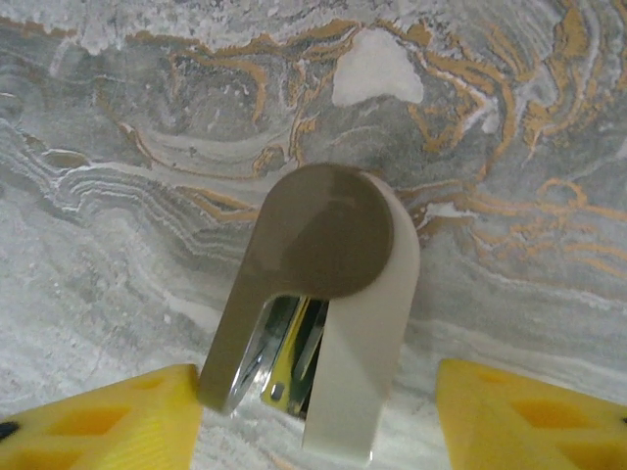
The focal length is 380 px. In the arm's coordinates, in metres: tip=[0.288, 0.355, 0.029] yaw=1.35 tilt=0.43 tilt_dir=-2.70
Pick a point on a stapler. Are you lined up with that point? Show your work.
Stapler: at (333, 235)
Spot straight below the gripper: (319, 380)
Gap right in the picture ≈ 0.009 m
Gap up in the picture ≈ 0.037 m
Picture right, in the arm's axes = (cos(yaw), sin(yaw)) = (cos(1.35), sin(1.35)) = (0.219, 0.976)
Picture up, in the arm's axes = (-sin(yaw), cos(yaw)) = (-0.976, 0.219)
Move = gap right × picture right + gap up × picture up = 0.009 × (0.219, 0.976) + 0.037 × (-0.976, 0.219) = (-0.034, 0.017) m
New position = tip + move = (0.288, 0.355) + (-0.034, 0.017) = (0.254, 0.372) m
Length of the move = √((-0.034)² + 0.017²) = 0.038 m
Lined up (within 0.02 m)? 0.038 ≥ 0.02, so no
